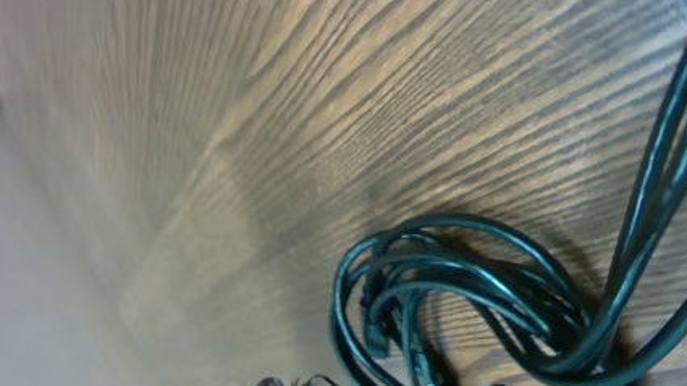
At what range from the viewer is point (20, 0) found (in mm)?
555

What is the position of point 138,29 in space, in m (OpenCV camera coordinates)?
(-0.130, -0.104, 0.353)

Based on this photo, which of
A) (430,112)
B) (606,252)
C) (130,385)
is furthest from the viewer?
(130,385)

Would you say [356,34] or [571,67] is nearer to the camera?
[571,67]

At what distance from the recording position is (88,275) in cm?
93.4

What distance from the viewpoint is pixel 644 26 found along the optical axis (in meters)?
0.119

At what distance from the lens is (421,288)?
0.195 metres

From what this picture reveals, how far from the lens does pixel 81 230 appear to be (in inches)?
33.51

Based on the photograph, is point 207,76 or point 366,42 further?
point 207,76

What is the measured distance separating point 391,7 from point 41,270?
2.970 ft

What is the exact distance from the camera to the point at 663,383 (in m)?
0.149

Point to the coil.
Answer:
[466, 317]

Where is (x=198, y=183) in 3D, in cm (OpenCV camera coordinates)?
(-10.1, -0.6, 38.1)

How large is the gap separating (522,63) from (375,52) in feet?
0.201

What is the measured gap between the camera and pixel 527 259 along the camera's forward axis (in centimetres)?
17.3

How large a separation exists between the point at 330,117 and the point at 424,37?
0.067 m

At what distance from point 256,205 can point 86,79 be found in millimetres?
267

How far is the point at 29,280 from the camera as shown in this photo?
889 mm
